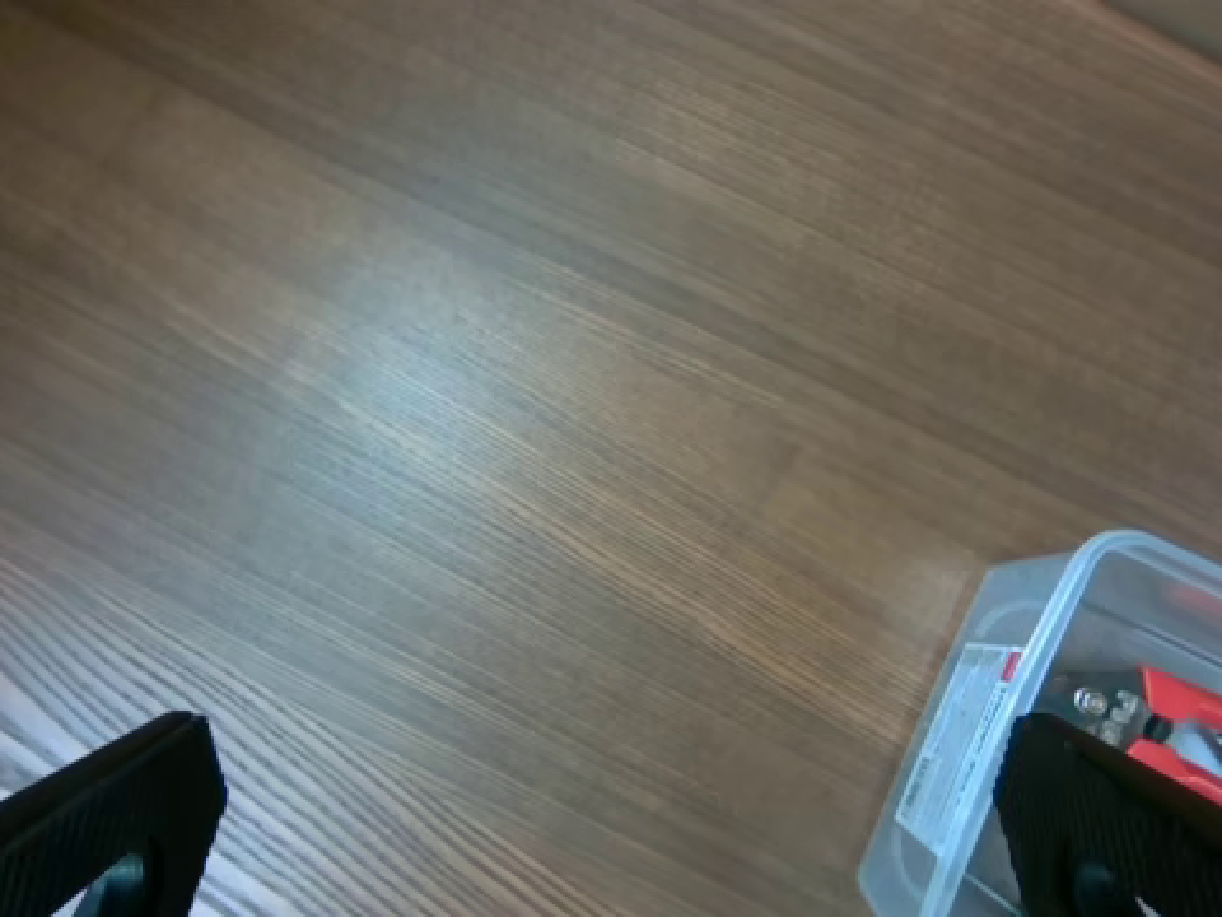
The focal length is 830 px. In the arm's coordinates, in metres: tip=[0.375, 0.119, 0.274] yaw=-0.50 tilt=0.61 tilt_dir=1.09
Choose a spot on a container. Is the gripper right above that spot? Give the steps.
Container: at (1060, 610)
Where the gripper would land: (619, 628)
Error right in the picture ~ 0.151 m
Error up in the picture ~ 0.013 m
Picture right, in the arm's axes = (cos(yaw), sin(yaw)) = (cos(-0.50), sin(-0.50)) = (0.878, -0.479)
Picture up, in the arm's axes = (-sin(yaw), cos(yaw)) = (0.479, 0.878)
Move = error right * picture right + error up * picture up = 0.151 * (0.878, -0.479) + 0.013 * (0.479, 0.878) = (0.139, -0.061) m
Goal = tip + move = (0.375, 0.119) + (0.139, -0.061) = (0.514, 0.058) m
Length of the move = sqrt(0.139**2 + (-0.061)**2) = 0.152 m
Lined up (within 0.02 m)? 0.152 >= 0.02, so no
